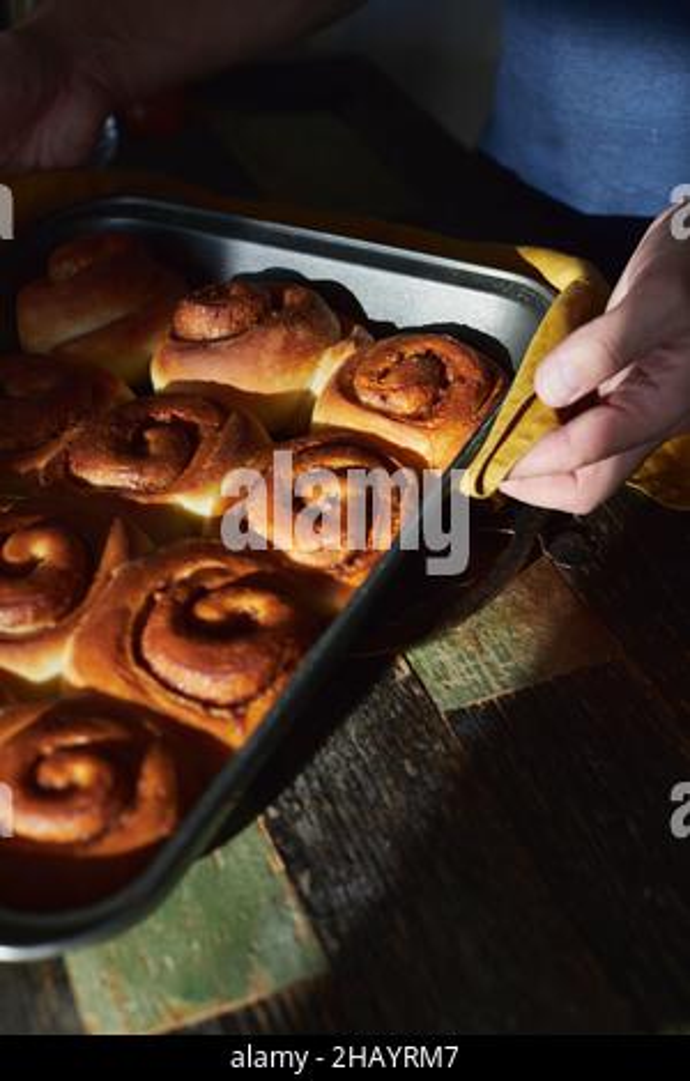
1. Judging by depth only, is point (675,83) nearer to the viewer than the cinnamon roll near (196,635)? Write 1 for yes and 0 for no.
0
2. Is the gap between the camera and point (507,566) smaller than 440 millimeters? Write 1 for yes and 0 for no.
0
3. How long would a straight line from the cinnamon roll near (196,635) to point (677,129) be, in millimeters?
about 389 millimeters
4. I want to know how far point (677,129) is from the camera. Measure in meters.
about 0.790 meters
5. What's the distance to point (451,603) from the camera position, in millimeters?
about 617 millimeters
